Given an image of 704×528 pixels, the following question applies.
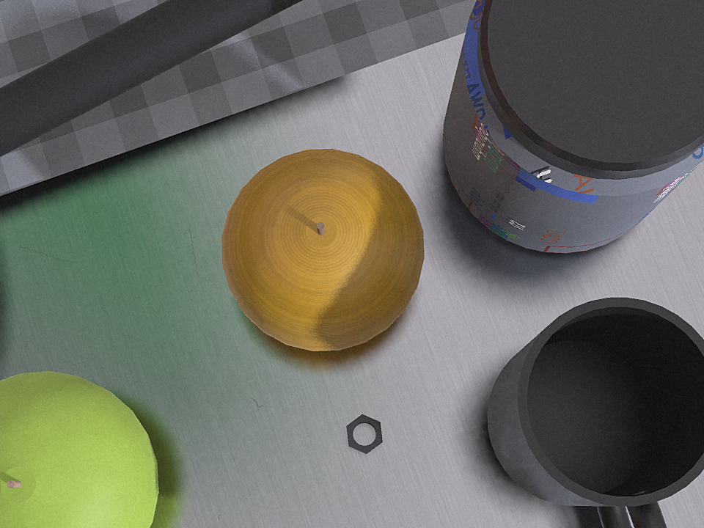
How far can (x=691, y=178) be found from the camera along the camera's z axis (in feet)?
1.772

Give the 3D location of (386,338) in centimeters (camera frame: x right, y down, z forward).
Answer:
(1.3, 2.9, 52.9)

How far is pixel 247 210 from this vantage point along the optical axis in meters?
0.479

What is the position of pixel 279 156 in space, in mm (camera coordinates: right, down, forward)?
(-29, -42, 541)

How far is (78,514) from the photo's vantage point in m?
0.450

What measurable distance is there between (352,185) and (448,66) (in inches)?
3.83

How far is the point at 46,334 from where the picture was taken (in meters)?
0.529

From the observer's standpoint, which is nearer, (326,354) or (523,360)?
(523,360)

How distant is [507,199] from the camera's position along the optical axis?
1.560 ft

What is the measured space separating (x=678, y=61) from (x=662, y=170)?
0.034 metres

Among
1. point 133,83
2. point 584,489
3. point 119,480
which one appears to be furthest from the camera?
point 133,83

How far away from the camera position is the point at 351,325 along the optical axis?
0.478 meters

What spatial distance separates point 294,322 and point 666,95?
14.8 centimetres

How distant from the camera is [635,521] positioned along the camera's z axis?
438mm

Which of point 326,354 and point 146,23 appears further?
point 326,354

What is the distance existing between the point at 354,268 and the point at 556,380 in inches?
4.06

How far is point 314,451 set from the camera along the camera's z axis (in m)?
0.522
